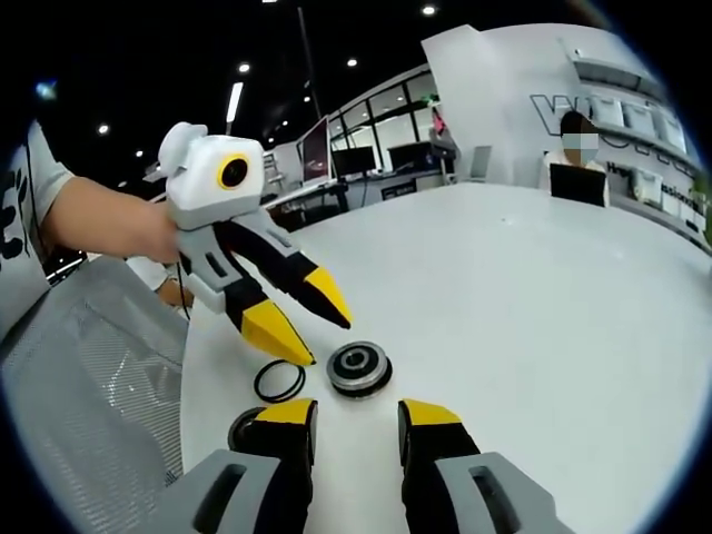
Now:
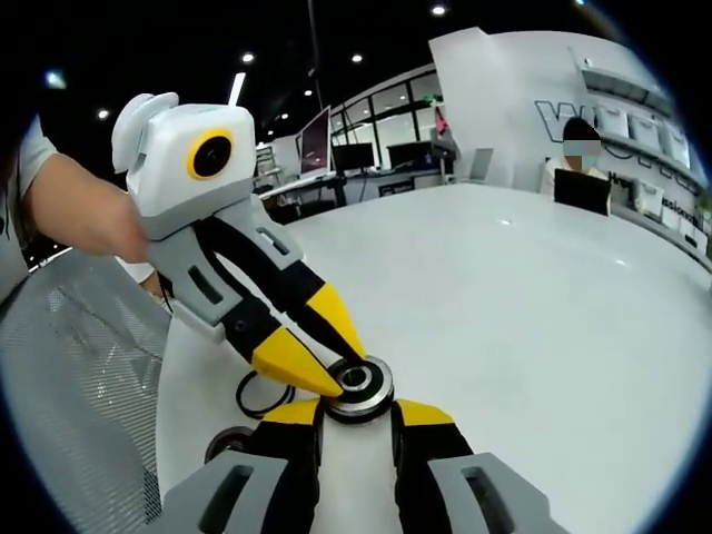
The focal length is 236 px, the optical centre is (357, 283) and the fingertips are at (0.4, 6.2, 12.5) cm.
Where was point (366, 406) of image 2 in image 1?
[363, 381]
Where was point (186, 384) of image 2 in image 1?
[207, 375]
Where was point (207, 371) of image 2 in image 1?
[226, 360]
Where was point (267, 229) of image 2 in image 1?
[273, 231]
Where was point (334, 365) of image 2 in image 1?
[339, 350]
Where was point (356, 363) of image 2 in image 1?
[356, 347]
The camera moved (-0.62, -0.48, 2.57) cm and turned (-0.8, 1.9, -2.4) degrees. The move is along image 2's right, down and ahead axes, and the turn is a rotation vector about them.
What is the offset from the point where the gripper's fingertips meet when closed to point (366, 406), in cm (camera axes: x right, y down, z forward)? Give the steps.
Same point in image 1: (363, 381)
Lens distortion: too large to triangulate
Depth ≈ 11.0 cm
Right of the camera ≈ 0.4 cm
Down from the camera ≈ 6.3 cm
From the fingertips = (right, down, depth) - fingertips = (0.4, 6.3, 11.0) - (0.4, 6.2, 12.5) = (0.0, 0.1, -1.5) cm
Between the fingers? yes
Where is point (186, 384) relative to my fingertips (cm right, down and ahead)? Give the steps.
Same point in image 1: (207, 375)
Lens distortion: too large to triangulate
Depth ≈ 15.1 cm
Right of the camera ≈ -14.9 cm
Down from the camera ≈ 8.7 cm
From the fingertips = (right, down, depth) - fingertips = (-14.9, 8.7, 15.1) - (0.4, 6.2, 12.5) = (-15.3, 2.5, 2.6) cm
Between the fingers? no
